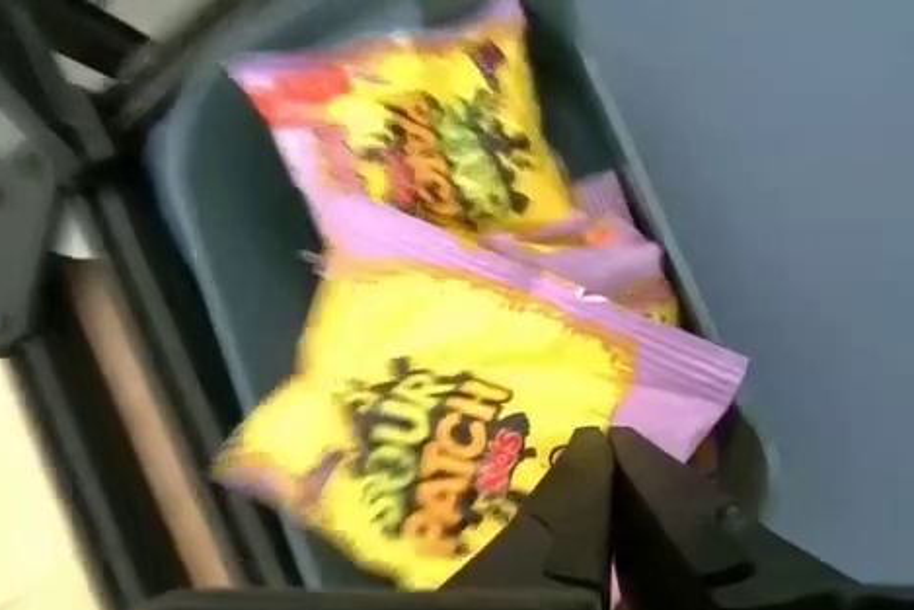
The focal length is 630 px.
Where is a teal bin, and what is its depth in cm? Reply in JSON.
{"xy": [230, 201], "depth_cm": 15.9}
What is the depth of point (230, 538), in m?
0.197
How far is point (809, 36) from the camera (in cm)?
16.8
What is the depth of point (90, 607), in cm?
23.1
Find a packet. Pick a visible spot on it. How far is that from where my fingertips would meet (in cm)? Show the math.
Where the fingertips would meet: at (603, 467), depth ≈ 11.0 cm
Packet: at (398, 114), depth ≈ 14.4 cm
Ahead = object depth - fingertip depth = 14.4 - 11.0 = 3.4 cm
Right of the fingertips ≈ -4.4 cm
Down from the fingertips ≈ -7.5 cm
Total distance = √(ahead² + right² + down²) = √(3.4² + (-4.4)² + (-7.5)²) = 9.3 cm
